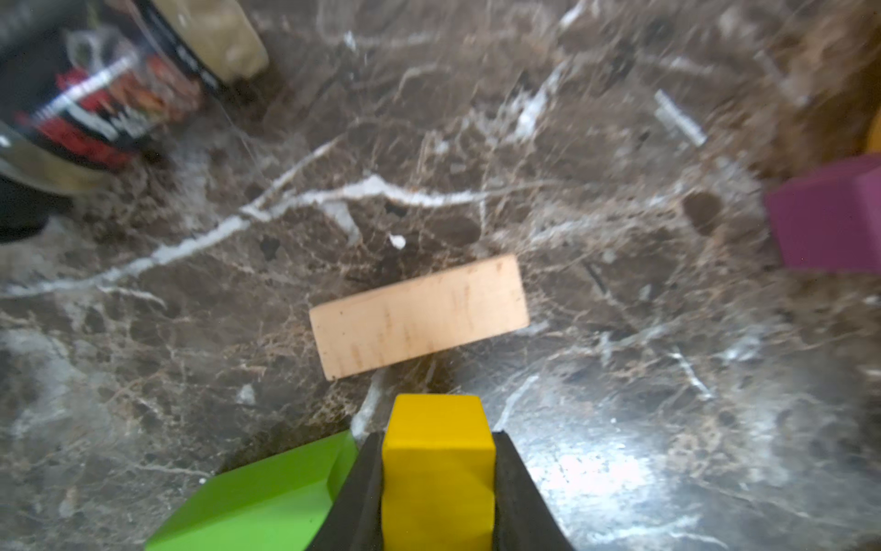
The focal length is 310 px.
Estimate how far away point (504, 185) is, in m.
0.12
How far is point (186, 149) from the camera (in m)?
0.12
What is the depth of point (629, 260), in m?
0.12
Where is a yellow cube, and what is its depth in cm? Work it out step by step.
Position in the image: (438, 446)
Endpoints: (383, 472), (494, 473)
Apparent size = sqrt((494 - 383)**2 + (473 - 472)**2) = 111 px
Actual size ~ 2.8 cm
Distance = focal length * actual size / apparent size = 310 * 2.8 / 111 = 7.8 cm
